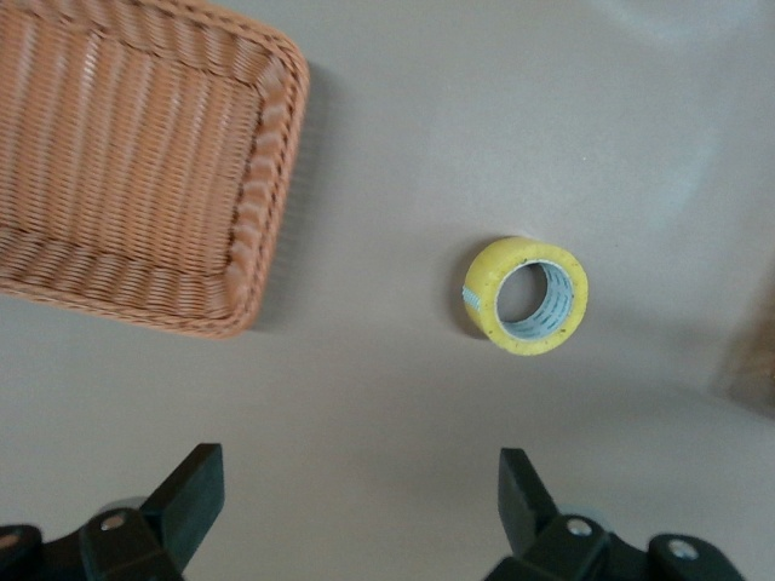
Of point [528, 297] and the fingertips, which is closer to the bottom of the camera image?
The fingertips are nearer the bottom of the camera image than point [528, 297].
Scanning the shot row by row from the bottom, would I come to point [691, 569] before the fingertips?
Yes.
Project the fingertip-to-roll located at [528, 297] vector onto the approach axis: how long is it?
The along-axis distance from the fingertips to the roll located at [528, 297] works out to 333 mm.
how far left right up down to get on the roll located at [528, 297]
To aim the arm at the roll located at [528, 297], jog it 154 mm right and 32 mm up.
